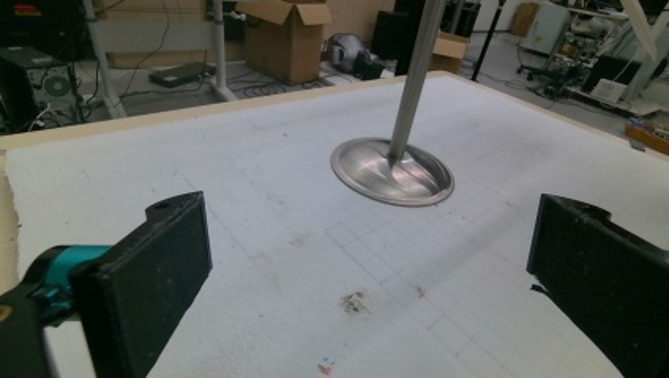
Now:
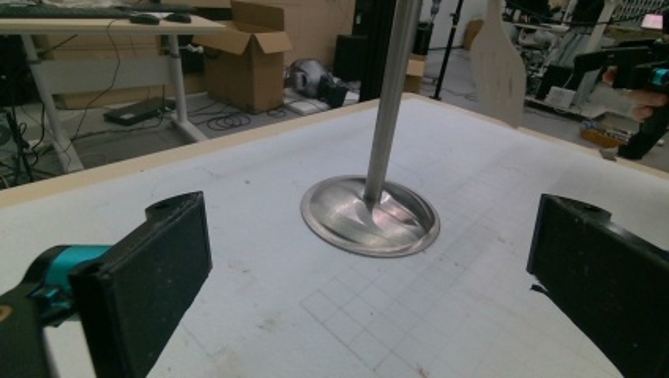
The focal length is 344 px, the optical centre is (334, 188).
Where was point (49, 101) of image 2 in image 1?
[103, 59]
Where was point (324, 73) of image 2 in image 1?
[361, 49]
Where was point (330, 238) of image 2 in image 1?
[354, 185]
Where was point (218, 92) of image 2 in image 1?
[256, 61]
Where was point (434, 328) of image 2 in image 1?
[436, 262]
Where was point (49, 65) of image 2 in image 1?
[104, 24]
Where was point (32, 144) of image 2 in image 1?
[86, 98]
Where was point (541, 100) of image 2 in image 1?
[587, 92]
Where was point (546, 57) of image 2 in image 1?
[600, 47]
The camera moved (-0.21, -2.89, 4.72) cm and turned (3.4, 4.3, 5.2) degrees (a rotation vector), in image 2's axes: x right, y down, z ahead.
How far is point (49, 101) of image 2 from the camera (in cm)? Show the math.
Match in image 1: (103, 59)
Lens distortion: small
Without the rotation = (103, 59) rotated by (-3.4, -4.3, -5.2) degrees = (58, 98)
Disparity in x = 58 − 49 = 9 px, too small to triangulate
Depth ≈ 149.1 cm
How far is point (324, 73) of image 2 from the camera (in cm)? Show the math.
Match in image 1: (361, 49)
Lens distortion: small
Without the rotation = (361, 49) rotated by (-3.4, -4.3, -5.2) degrees = (323, 72)
Disparity in x = 323 − 324 = -1 px, too small to triangulate
Depth ≈ 254.5 cm
